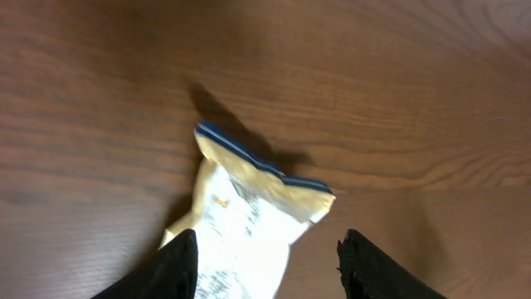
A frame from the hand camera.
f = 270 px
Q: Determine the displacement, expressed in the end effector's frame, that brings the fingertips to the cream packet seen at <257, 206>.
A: left by 0.5 centimeters, down by 3.5 centimeters and forward by 6.8 centimeters
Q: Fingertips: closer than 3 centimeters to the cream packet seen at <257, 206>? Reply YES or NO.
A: NO
